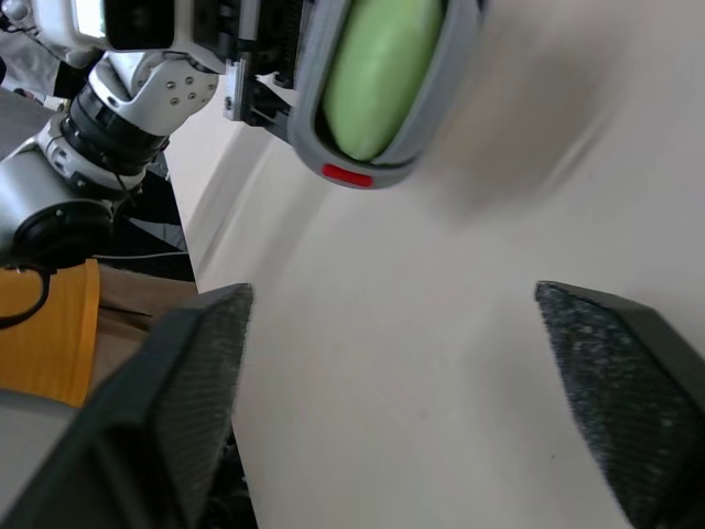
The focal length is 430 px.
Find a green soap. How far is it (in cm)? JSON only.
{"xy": [380, 72], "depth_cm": 11.3}
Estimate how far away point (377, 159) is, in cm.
13.2
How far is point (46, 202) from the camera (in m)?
0.29
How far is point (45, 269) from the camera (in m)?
0.32
